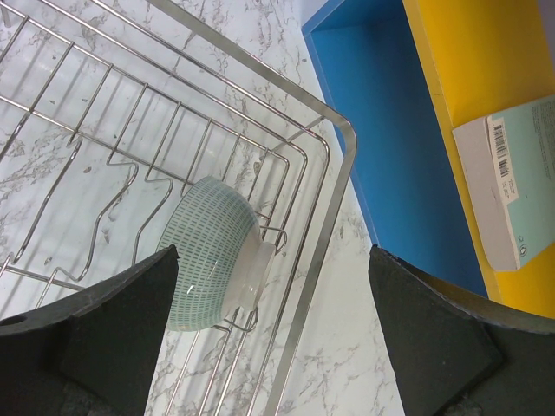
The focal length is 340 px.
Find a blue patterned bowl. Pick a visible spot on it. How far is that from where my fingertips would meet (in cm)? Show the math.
Where the fingertips would meet: pixel (271, 256), depth ≈ 14.9 cm
Blue patterned bowl: pixel (226, 259), depth ≈ 20.2 cm
Forward = object depth − fingertip depth = 20.2 − 14.9 = 5.3 cm
Right of the fingertips ≈ -2.7 cm
Down from the fingertips ≈ 0.9 cm
Total distance = √(forward² + right² + down²) = √(5.3² + (-2.7)² + 0.9²) = 6.0 cm
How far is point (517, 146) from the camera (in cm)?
28.1
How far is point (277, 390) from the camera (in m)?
0.233
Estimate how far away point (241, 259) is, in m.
0.210
